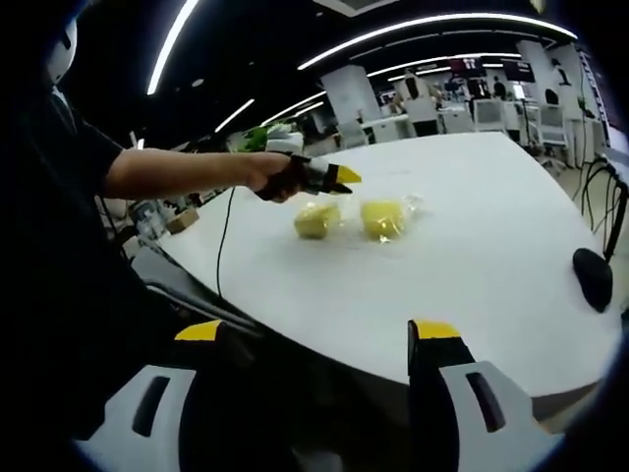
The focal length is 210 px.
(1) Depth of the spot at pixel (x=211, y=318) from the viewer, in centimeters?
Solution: Close to 22.8 centimeters.
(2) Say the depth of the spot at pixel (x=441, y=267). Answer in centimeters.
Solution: Somewhere near 23.7 centimeters.
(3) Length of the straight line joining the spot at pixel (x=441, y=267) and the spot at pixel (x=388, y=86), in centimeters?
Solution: Just about 615.6 centimeters.
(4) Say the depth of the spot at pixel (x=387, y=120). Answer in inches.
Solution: Approximately 106.8 inches.
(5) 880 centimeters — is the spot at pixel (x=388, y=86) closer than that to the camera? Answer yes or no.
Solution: yes
